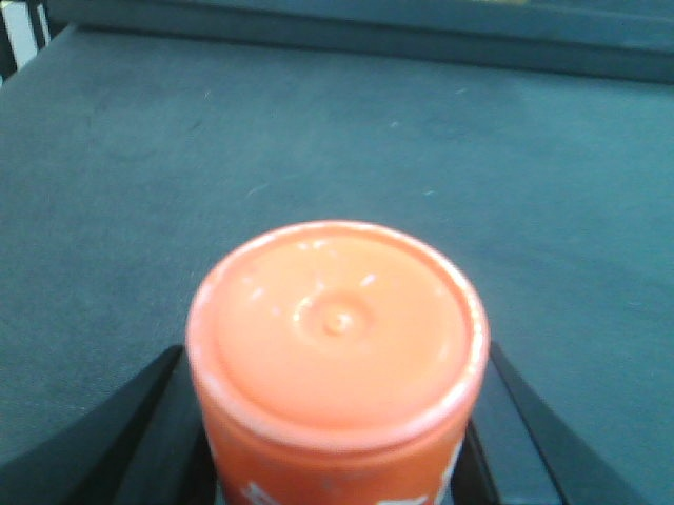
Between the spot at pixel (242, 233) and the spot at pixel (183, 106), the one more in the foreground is the spot at pixel (242, 233).
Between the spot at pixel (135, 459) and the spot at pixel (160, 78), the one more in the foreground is the spot at pixel (135, 459).
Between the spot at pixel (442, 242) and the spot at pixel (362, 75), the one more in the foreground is the spot at pixel (442, 242).
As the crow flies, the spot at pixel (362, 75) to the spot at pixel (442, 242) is 11.2 inches.
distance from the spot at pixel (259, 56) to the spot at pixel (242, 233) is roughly 12.3 inches
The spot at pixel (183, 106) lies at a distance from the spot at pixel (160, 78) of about 2.5 inches.
